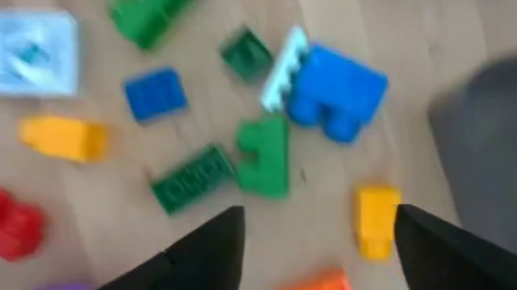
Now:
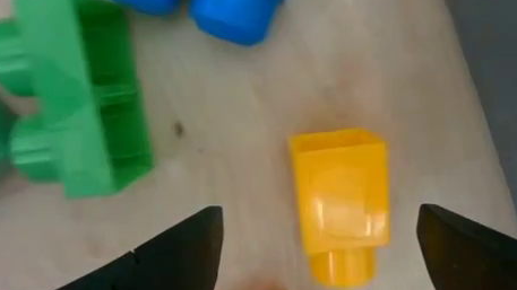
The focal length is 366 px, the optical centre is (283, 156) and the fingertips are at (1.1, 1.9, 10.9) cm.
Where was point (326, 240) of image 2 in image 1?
[369, 234]
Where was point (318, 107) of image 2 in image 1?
[369, 175]
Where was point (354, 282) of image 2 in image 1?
[380, 257]
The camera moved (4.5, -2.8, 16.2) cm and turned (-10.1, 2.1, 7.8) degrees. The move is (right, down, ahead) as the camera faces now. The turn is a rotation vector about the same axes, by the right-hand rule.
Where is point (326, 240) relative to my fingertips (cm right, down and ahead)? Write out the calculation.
Same point in image 1: (369, 234)
Lens distortion: small
Corrected for the turn = (369, 234) rotated by (10.1, -2.1, -7.8) degrees = (359, 157)
Parallax in y = 157 - 240 = -83 px
Pixels from centre = 157 - 156 = 1 px
Depth = (focal length * move down - pixels from centre * move ahead) / parallax = (366 * (-2.8) - 1 * 16.2) / (-83) = (-1024.8 - 16.2) / (-83) = -1041 / (-83) = 12.5 cm
Right of the camera = (x - centre x) * depth / focal length = (326 - 283) * 12.5 / 366 = 1.5 cm
Down from the camera = (y - centre y) * depth / focal length = (240 - 156) * 12.5 / 366 = 2.9 cm
From the fingertips = (right, down, depth) - fingertips = (1.5, 2.9, 12.5) - (1.1, 1.9, 10.9) = (0.4, 1.0, 1.6) cm
If I closed now, would that point be between the fingertips? maybe
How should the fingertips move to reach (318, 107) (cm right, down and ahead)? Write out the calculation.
Same point in image 1: (369, 175)
Lens distortion: small
Corrected for the turn = (369, 175) rotated by (10.1, -2.1, -7.8) degrees = (353, 100)
Parallax in x = 353 - 318 = 35 px
Pixels from centre = 353 - 283 = 70 px
Depth = (focal length * move right - pixels from centre * move ahead) / parallax = (366 * 4.5 - 70 * 16.2) / 35 = (1647 - 1134) / 35 = 513 / 35 = 14.7 cm
Right of the camera = (x - centre x) * depth / focal length = (318 - 283) * 14.7 / 366 = 1.4 cm
Down from the camera = (y - centre y) * depth / focal length = (107 - 156) * 14.7 / 366 = -2.0 cm
From the fingertips = (right, down, depth) - fingertips = (1.4, -2.0, 14.7) - (1.1, 1.9, 10.9) = (0.3, -3.9, 3.8) cm
If I closed now, would that point be between the fingertips? no
